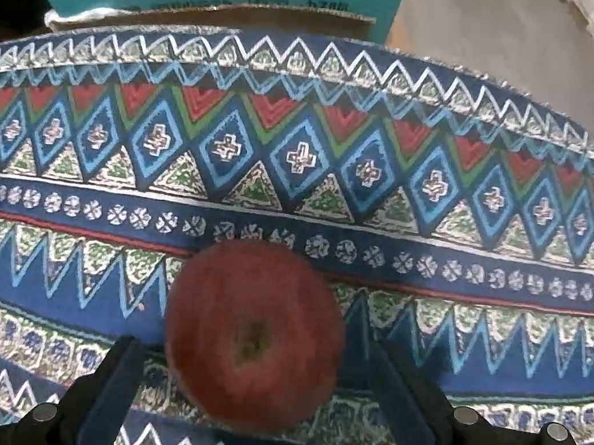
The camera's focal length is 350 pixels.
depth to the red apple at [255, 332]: 105 millimetres
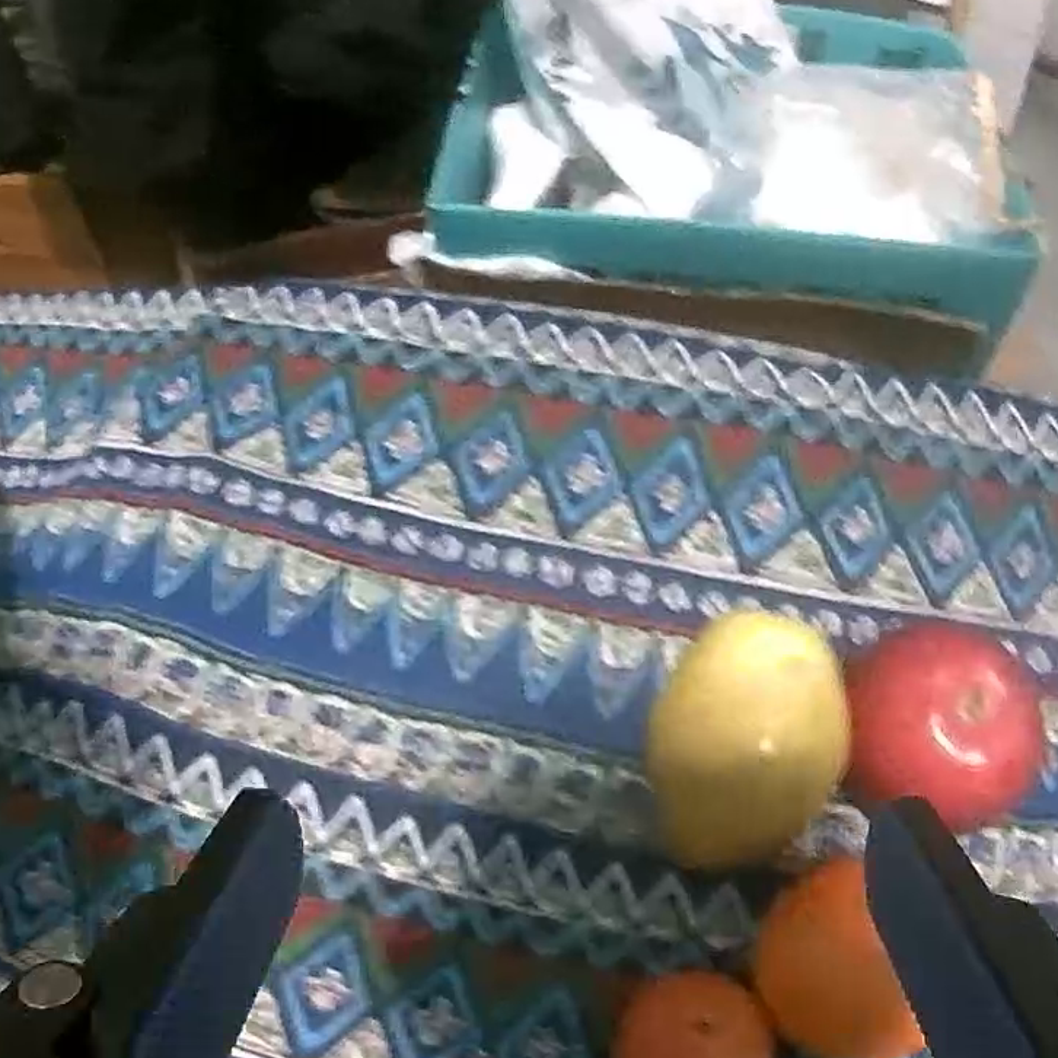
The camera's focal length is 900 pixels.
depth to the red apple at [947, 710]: 251 millimetres
